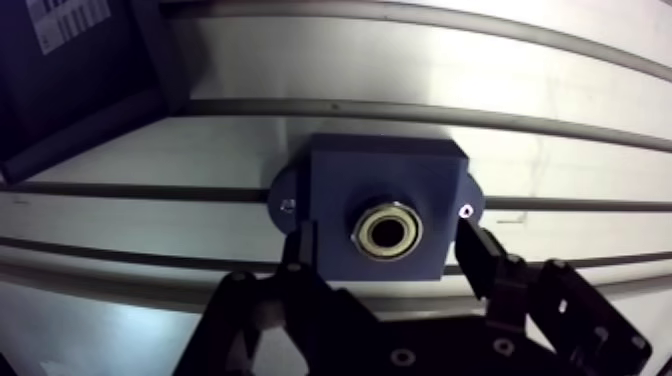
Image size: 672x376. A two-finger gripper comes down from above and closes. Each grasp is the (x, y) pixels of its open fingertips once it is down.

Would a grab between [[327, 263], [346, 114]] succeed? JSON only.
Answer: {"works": true}

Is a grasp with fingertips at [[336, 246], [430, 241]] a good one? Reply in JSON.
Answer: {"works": false, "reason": "too_narrow"}

